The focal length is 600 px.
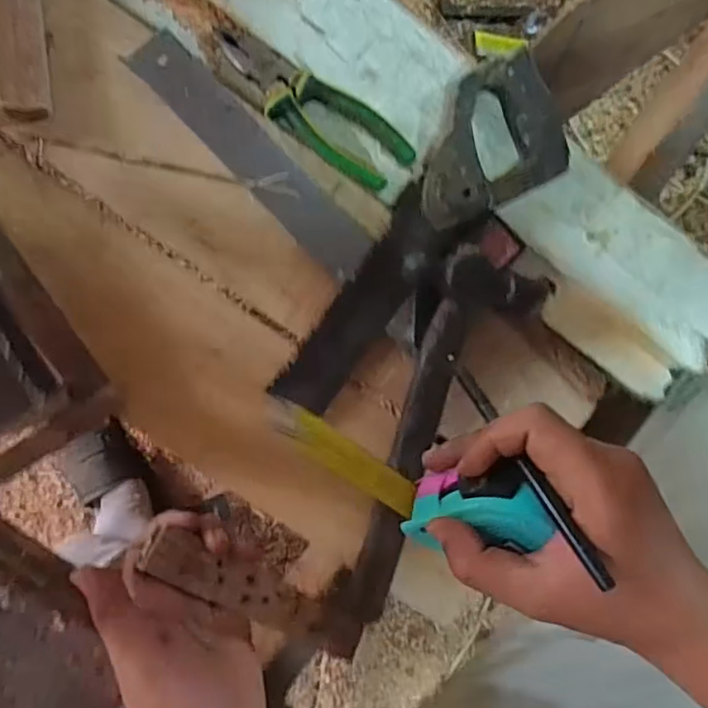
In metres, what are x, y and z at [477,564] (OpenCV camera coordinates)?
(0.059, 0.101, 0.288)

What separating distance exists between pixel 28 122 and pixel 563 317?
42.5 cm

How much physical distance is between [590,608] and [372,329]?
244mm

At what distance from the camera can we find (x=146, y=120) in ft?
1.422

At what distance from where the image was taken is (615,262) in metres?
0.485

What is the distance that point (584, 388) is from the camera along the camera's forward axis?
0.481 m

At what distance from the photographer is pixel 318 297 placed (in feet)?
1.473

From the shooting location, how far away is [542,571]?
27.8 centimetres

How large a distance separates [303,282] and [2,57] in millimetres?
252

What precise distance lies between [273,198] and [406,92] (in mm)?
134

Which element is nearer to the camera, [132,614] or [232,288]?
[132,614]

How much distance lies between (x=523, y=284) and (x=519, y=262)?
0.141ft

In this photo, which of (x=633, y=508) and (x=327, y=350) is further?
(x=327, y=350)

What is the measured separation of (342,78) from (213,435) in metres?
0.287

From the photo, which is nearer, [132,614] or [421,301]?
[132,614]

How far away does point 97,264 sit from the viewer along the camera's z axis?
42.9cm

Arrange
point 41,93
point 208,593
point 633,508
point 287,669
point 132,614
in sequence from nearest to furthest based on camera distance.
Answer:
point 633,508 → point 132,614 → point 208,593 → point 41,93 → point 287,669

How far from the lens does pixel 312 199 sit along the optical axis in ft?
1.467

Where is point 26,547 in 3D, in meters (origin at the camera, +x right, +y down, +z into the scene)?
(-0.237, 0.140, 0.433)

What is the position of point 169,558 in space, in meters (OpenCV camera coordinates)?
(-0.110, 0.122, 0.358)

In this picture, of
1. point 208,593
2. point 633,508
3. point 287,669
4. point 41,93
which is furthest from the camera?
point 287,669

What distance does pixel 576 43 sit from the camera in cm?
78.9

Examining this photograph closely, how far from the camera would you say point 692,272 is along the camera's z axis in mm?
488
